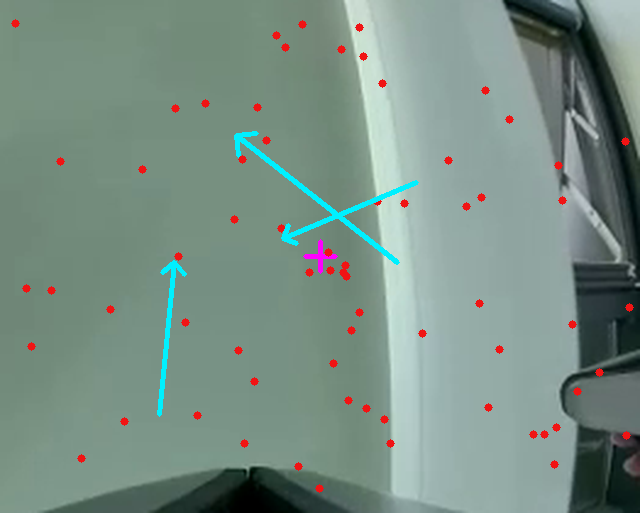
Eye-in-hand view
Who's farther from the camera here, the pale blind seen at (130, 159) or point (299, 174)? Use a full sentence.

Out of the pale blind seen at (130, 159) and point (299, 174), the one further from the camera is point (299, 174).

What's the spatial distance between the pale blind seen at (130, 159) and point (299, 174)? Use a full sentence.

From the pale blind seen at (130, 159) to point (299, 174) it is 24.7 centimeters.

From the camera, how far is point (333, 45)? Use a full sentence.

From the viewpoint of this photo, point (333, 45) is 60.4 centimeters away.

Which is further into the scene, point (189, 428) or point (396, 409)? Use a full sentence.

Between point (189, 428) and point (396, 409), the one lying at greater depth is point (396, 409).

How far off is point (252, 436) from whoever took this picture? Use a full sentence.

Along the camera's viewing axis, point (252, 436) is 47.6 centimeters out.

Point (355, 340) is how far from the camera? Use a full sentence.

Point (355, 340) appears at a camera distance of 54.1 centimeters.

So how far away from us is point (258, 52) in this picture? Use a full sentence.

The photo places point (258, 52) at a depth of 55.9 centimeters.

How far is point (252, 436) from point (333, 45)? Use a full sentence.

Measured in 3D, the distance from point (252, 436) to point (333, 45) is 64.4 centimeters.

